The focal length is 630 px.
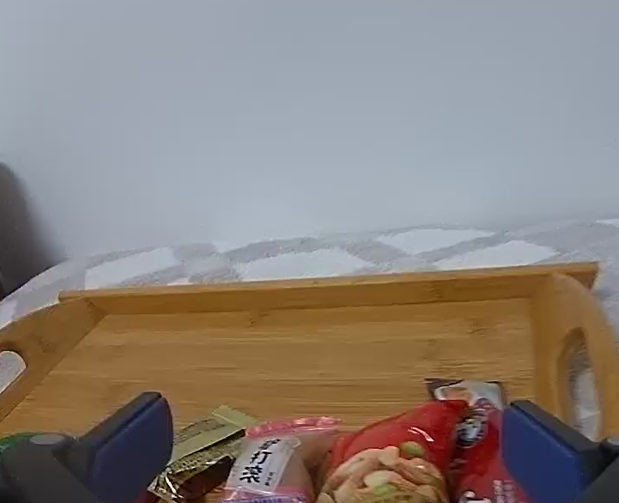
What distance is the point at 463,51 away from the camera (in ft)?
1.715

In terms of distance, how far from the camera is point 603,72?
49.7 cm

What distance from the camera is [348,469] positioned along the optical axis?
211 mm

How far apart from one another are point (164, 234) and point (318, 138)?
7.93 inches

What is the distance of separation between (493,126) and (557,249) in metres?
0.135

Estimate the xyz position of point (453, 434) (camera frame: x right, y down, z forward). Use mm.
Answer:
(53, 68, 228)

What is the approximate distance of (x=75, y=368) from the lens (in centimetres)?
39.2

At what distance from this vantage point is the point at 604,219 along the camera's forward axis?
54.9 centimetres

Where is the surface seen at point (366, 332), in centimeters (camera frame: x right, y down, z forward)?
(3.2, 4.7, 36.7)

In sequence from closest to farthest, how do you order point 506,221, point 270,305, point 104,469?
point 104,469 < point 270,305 < point 506,221

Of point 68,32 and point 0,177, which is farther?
point 0,177

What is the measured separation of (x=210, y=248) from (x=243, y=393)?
294mm

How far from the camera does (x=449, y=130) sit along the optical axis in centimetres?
55.5

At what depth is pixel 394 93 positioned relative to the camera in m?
0.553

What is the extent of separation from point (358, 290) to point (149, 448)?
0.922 ft

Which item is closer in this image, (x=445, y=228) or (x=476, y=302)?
(x=476, y=302)

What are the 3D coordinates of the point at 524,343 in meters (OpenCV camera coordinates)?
(0.114, 0.049, 0.325)

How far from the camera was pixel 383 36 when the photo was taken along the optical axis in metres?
0.534

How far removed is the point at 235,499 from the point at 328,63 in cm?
42.0

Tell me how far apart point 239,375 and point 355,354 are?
0.066m

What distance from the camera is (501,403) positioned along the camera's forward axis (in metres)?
0.265

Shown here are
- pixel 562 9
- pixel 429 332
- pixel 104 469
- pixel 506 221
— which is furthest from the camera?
pixel 506 221

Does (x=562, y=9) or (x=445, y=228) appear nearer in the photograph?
(x=562, y=9)
